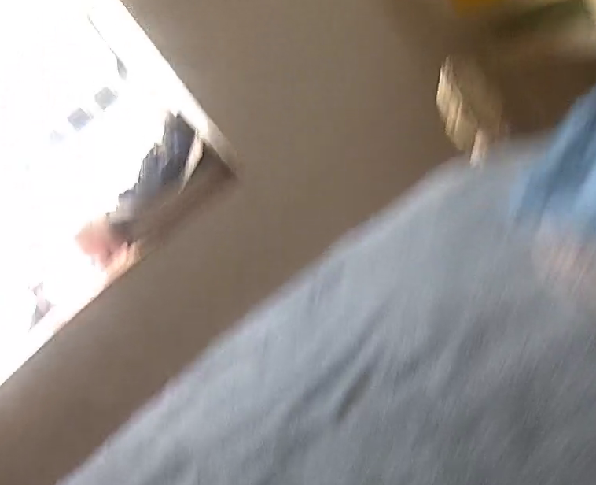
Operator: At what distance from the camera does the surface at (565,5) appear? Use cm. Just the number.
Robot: 108.1
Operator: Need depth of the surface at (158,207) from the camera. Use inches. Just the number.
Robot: 63.6
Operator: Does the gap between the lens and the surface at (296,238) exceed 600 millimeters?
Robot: Yes.
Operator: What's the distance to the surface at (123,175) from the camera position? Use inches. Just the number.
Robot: 76.3
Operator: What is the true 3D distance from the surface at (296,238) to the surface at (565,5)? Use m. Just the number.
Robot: 0.875
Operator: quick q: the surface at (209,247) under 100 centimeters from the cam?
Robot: No.
